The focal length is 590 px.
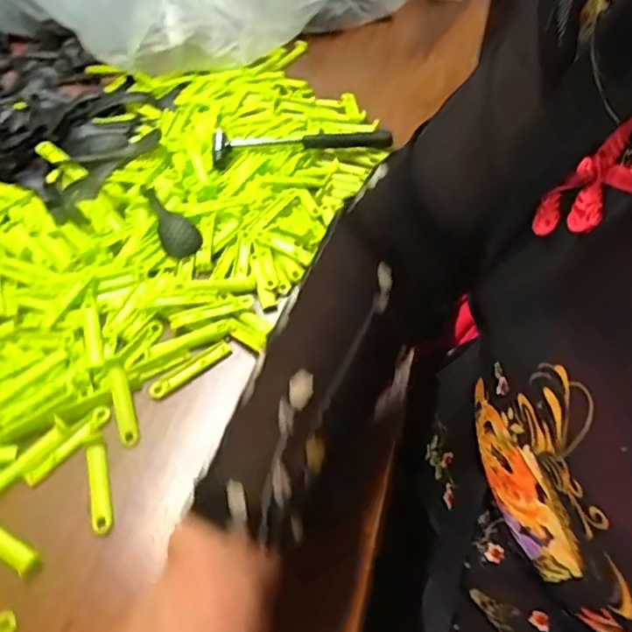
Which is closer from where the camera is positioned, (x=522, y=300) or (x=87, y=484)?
(x=522, y=300)

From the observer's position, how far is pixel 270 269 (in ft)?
1.855

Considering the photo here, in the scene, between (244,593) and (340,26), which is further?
(340,26)

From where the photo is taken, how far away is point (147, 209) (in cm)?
61.8

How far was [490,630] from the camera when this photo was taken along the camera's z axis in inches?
16.28

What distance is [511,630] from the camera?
1.322 feet

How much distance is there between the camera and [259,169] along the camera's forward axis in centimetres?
65.4

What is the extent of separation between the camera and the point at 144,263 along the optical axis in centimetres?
57.0

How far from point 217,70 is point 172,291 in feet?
1.413

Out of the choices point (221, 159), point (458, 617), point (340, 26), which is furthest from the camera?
point (340, 26)

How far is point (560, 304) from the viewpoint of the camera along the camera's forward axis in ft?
0.910

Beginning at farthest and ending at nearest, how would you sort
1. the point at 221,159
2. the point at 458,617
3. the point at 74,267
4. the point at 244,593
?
1. the point at 221,159
2. the point at 74,267
3. the point at 458,617
4. the point at 244,593

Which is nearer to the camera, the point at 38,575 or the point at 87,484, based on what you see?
the point at 38,575

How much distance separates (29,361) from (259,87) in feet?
1.606

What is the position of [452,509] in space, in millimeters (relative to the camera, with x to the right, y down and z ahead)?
(103, 145, 439)

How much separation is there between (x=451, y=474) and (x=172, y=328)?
0.269 m

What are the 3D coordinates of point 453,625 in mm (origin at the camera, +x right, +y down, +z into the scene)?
(101, 227, 429)

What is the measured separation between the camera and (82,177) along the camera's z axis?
2.229 feet

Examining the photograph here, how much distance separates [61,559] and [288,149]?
0.476 meters

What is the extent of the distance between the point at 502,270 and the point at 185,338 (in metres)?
0.297

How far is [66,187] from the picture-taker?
662mm

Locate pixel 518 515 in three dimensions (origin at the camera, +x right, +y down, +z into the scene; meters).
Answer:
(0.127, 0.125, 0.367)

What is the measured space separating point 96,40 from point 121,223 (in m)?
0.399
